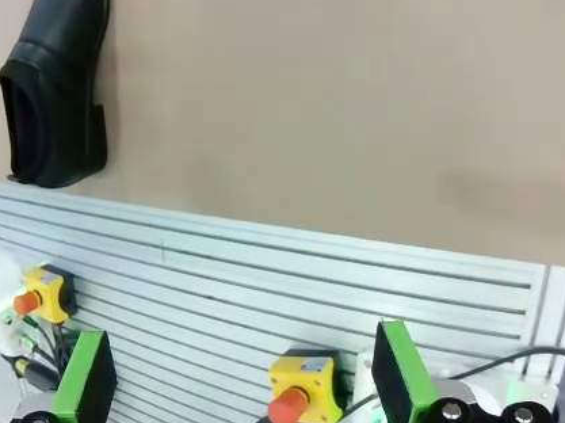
- the shoe at x=56, y=52/the slatted panel at x=277, y=284 closer to camera: The shoe
- camera range to point x=415, y=328: 52.9 centimeters
- line length the shoe at x=56, y=52 to the slatted panel at x=277, y=284: 36.8 centimeters
- point x=415, y=328 to point x=319, y=183 straight line: 24.0 centimeters
- nearer the camera, point x=310, y=115 or point x=184, y=414: Point x=310, y=115
- 3D distance between point x=310, y=115 and point x=315, y=308: 28.4 centimeters
- range to point x=492, y=384: 49.0 centimeters
